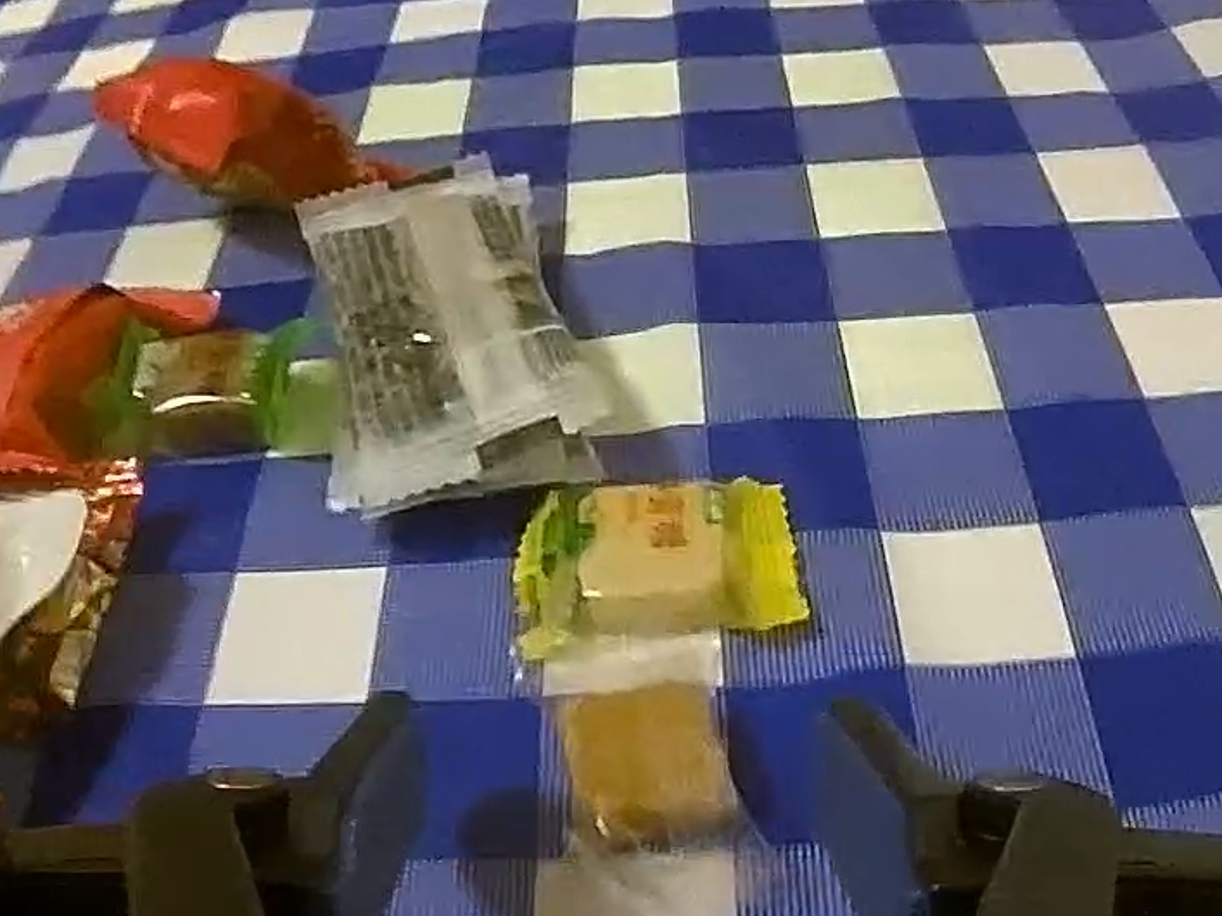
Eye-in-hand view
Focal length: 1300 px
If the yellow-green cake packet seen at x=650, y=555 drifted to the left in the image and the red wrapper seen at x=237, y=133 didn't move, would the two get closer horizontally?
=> yes
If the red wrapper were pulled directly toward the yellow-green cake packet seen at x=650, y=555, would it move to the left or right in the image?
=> right
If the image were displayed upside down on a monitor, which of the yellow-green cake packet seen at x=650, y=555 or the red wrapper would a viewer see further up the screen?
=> the yellow-green cake packet
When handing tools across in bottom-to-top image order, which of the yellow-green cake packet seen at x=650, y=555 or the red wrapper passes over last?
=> the red wrapper
